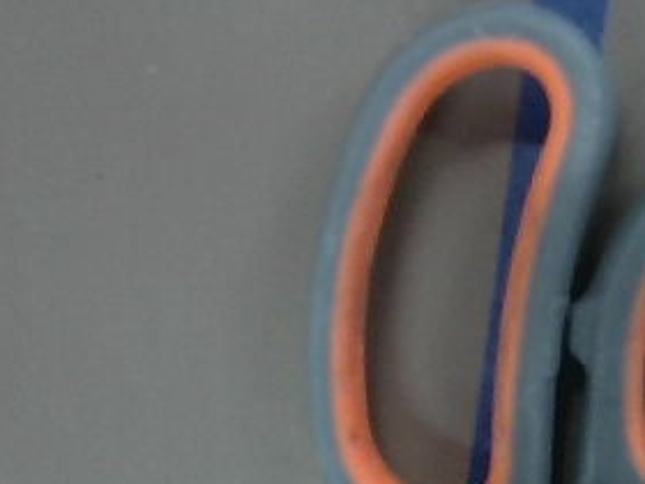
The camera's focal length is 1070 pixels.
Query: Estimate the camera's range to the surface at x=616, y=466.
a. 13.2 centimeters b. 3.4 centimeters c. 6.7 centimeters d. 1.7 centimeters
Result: a
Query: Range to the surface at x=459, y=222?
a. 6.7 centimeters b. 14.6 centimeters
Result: b
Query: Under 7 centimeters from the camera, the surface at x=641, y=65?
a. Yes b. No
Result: b
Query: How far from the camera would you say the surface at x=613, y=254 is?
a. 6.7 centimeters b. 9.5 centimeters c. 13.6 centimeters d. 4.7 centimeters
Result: c
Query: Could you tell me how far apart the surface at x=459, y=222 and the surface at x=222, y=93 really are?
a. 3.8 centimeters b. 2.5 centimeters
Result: a
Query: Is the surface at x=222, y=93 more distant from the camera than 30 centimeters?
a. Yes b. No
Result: b
